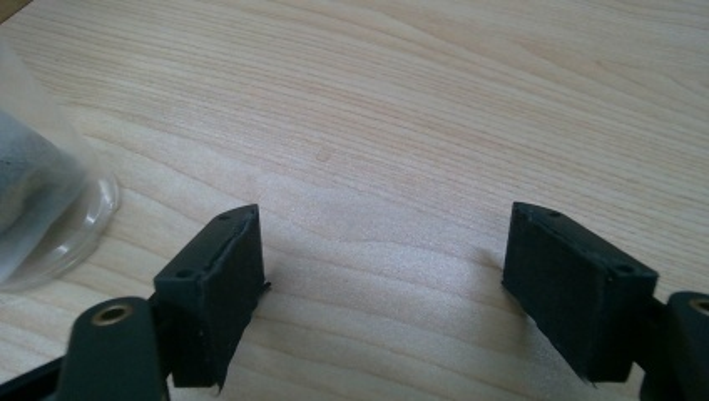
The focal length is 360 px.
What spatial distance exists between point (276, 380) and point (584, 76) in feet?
0.53

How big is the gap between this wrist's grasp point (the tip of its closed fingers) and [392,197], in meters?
0.01

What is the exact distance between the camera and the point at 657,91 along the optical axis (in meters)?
0.14

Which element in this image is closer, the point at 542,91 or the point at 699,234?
the point at 699,234

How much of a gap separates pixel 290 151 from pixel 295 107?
21 millimetres

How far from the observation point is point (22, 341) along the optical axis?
0.10m

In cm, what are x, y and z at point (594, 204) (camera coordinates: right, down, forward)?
(8.0, 0.1, 12.0)

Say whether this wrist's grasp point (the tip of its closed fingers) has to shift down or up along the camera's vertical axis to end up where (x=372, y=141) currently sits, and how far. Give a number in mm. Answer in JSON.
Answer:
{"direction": "up", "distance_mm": 28}

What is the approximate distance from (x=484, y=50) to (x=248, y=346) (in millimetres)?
147

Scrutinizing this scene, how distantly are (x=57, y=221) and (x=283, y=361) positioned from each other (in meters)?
0.08

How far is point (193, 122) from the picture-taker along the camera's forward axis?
0.447 feet

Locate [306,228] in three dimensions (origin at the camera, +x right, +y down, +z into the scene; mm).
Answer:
(-15, 9, 115)

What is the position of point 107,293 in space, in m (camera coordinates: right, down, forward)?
(-0.071, 0.027, 0.104)

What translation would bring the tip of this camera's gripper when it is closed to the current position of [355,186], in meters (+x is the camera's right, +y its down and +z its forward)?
(-0.008, -0.011, 0.010)

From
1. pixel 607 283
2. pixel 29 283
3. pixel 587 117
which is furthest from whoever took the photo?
pixel 587 117

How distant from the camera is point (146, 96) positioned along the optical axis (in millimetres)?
143

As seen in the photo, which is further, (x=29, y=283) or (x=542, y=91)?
(x=542, y=91)

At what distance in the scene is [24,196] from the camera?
3.79 inches

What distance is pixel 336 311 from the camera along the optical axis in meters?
0.10

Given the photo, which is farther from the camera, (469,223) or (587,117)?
(587,117)

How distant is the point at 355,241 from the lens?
0.370 ft

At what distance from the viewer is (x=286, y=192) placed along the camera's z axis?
0.398 feet

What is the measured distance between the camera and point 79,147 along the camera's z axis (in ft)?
0.41

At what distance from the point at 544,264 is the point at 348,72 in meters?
0.11

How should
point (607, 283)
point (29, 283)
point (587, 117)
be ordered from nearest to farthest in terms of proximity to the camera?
point (607, 283) → point (29, 283) → point (587, 117)

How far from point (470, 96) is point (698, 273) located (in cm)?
9.2

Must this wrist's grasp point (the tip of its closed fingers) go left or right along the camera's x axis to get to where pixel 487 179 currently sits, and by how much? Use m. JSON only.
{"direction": "right", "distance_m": 0.037}
